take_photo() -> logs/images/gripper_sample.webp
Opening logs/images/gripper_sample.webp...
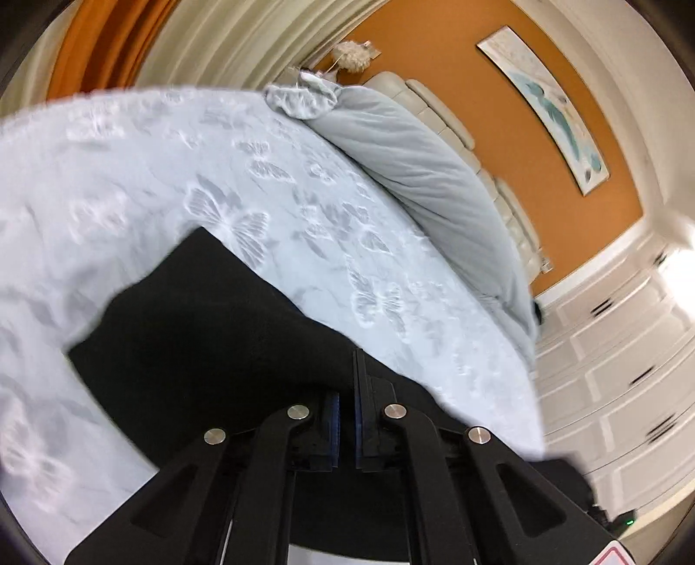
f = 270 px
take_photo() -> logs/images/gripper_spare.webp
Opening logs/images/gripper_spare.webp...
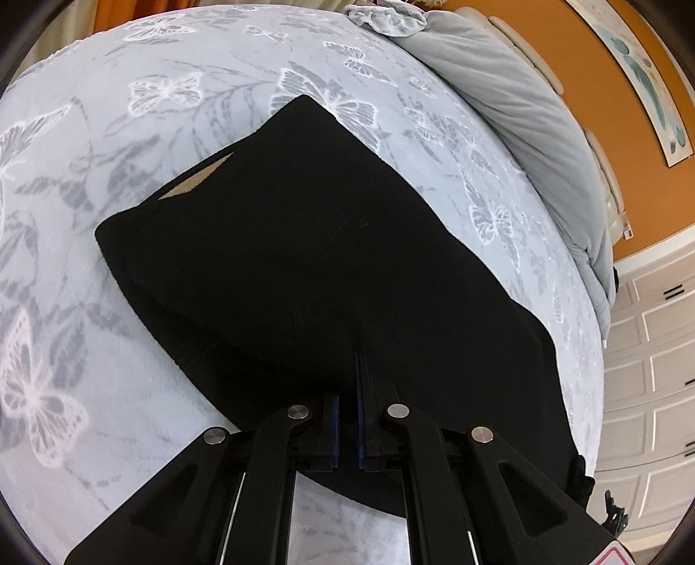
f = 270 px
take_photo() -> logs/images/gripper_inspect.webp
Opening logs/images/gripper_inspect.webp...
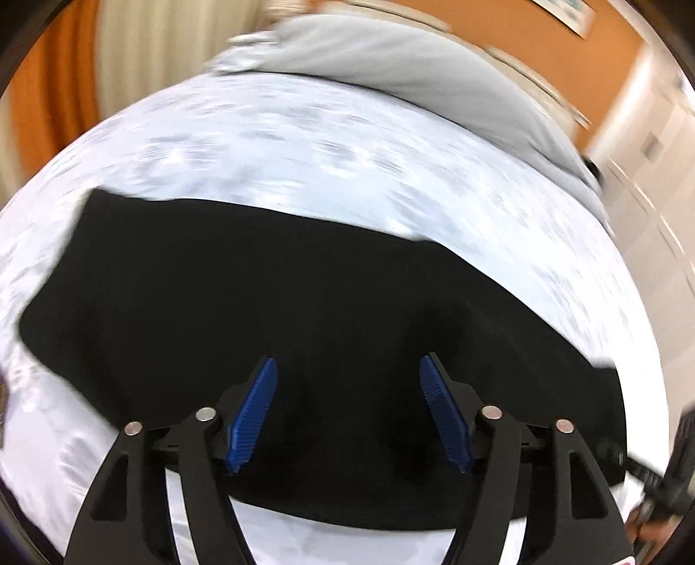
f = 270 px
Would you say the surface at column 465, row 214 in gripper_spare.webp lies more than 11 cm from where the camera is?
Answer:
Yep.
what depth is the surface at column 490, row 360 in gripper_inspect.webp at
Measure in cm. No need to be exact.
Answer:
20 cm.
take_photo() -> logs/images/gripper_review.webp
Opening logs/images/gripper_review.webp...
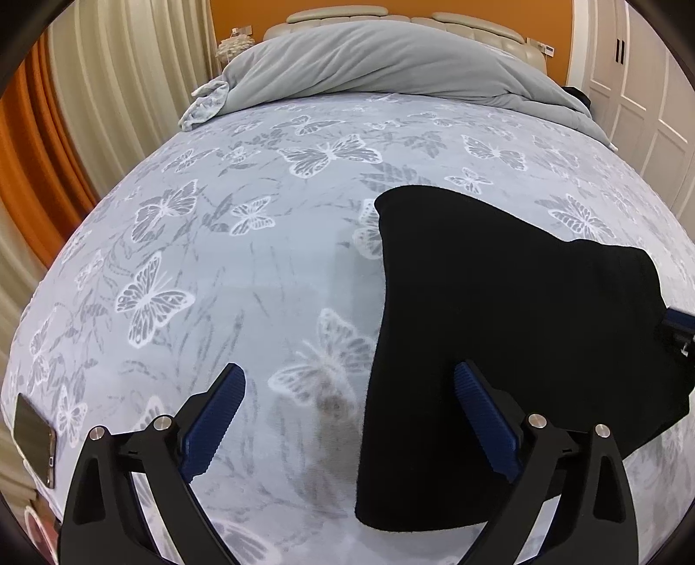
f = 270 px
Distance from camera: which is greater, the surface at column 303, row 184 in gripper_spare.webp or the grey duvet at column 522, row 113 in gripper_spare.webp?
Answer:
The grey duvet at column 522, row 113 in gripper_spare.webp.
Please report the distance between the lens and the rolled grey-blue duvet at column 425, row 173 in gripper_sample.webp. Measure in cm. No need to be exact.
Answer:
72 cm.
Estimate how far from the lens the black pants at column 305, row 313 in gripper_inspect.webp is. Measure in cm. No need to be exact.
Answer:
18 cm.
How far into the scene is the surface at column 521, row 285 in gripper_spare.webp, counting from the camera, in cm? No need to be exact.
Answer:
32 cm.
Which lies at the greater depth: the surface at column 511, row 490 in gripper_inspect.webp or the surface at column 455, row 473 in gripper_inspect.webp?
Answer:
The surface at column 455, row 473 in gripper_inspect.webp.
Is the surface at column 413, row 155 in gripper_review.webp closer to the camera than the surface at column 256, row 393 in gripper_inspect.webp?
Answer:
Nope.
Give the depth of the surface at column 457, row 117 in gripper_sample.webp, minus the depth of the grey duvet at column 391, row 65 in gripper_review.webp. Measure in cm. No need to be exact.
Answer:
88 cm.
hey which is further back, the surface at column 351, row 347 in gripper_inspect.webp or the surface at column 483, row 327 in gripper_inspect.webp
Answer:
The surface at column 483, row 327 in gripper_inspect.webp.
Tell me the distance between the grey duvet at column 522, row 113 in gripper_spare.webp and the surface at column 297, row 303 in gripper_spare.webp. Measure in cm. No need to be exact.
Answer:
77 cm.
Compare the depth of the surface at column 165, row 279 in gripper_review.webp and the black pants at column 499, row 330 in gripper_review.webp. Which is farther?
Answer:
The surface at column 165, row 279 in gripper_review.webp.
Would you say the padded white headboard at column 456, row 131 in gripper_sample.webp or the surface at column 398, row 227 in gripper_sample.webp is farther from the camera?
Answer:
The padded white headboard at column 456, row 131 in gripper_sample.webp.
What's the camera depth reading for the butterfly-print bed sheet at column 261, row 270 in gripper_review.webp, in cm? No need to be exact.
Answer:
22 cm.
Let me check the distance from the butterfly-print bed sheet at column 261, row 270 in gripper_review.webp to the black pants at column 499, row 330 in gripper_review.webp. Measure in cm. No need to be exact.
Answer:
19 cm.
